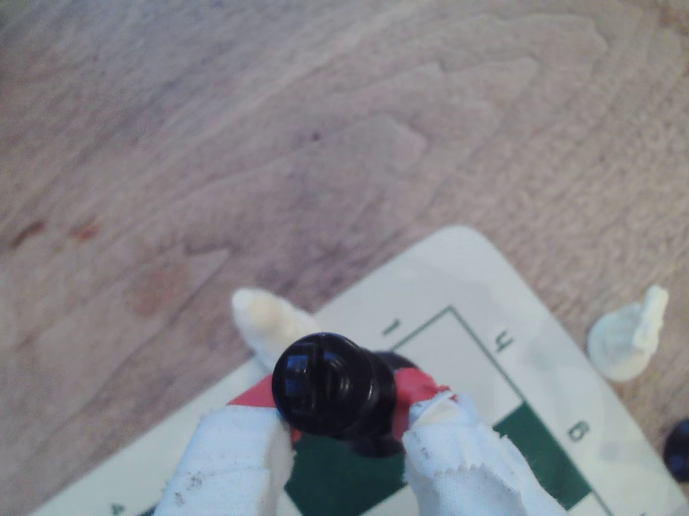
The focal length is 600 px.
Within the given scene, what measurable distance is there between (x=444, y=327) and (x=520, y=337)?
0.024 meters

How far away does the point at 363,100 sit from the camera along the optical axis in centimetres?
21.4

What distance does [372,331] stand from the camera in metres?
0.180

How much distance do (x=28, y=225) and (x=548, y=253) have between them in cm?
20.8

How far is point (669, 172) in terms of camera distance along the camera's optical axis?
181 millimetres

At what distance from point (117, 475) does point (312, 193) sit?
120 millimetres

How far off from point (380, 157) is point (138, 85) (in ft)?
0.393

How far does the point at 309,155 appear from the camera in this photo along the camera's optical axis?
20.9cm

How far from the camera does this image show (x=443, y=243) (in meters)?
0.187

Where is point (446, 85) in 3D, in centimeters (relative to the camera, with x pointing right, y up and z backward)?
(3.8, 6.5, -21.0)

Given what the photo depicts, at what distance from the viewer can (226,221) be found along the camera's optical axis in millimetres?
205

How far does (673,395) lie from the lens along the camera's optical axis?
154 millimetres

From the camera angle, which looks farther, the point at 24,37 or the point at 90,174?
the point at 24,37

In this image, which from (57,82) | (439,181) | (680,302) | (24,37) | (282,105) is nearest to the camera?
(680,302)

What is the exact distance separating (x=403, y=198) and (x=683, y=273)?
102mm

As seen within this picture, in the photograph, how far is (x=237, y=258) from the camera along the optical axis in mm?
199

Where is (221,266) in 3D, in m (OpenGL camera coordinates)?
(-0.042, -0.003, -0.199)

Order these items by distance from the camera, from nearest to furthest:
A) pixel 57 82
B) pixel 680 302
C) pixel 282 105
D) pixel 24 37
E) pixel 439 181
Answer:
pixel 680 302 → pixel 439 181 → pixel 282 105 → pixel 57 82 → pixel 24 37

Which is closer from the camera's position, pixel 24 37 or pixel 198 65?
pixel 198 65

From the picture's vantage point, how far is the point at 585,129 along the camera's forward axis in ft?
0.634

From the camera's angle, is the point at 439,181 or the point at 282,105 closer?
the point at 439,181

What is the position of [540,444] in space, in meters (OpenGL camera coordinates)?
(0.058, -0.055, -0.158)

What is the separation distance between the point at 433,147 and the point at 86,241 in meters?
0.137
